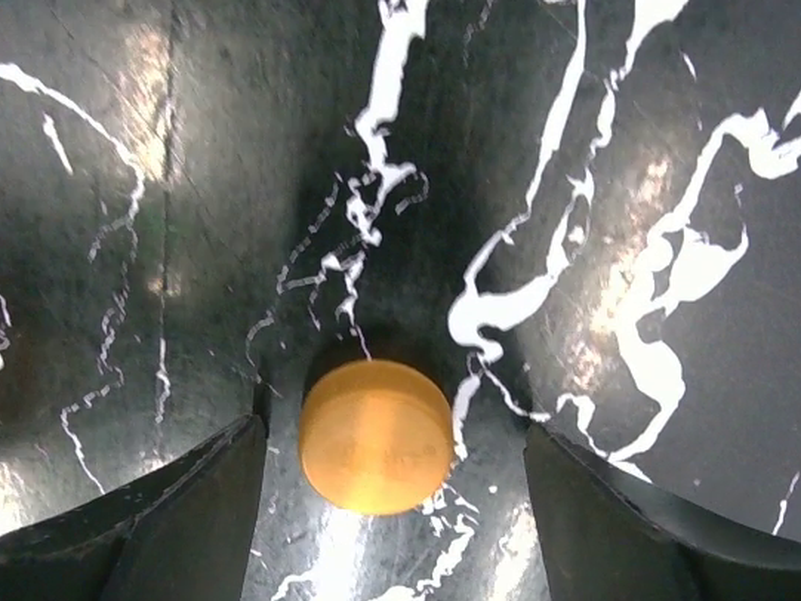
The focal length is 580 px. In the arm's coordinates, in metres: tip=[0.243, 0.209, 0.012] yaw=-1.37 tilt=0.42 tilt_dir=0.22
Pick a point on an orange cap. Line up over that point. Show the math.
Orange cap: at (375, 428)
Going straight down, the gripper lands at: (392, 437)
Offset right in the image ≈ -0.004 m
Offset up in the image ≈ 0.012 m
Image right, in the arm's axes = (cos(yaw), sin(yaw)) = (cos(-1.37), sin(-1.37)) = (0.199, -0.980)
Image up, in the arm's axes = (-sin(yaw), cos(yaw)) = (0.980, 0.199)
Move = offset right × image right + offset up × image up = -0.004 × (0.199, -0.980) + 0.012 × (0.980, 0.199) = (0.011, 0.006) m
Goal = tip + move = (0.243, 0.209) + (0.011, 0.006) = (0.254, 0.215) m
Length of the move = √(0.011² + 0.006²) = 0.013 m
Lined up already (within 0.02 m)? 0.013 < 0.02, so yes
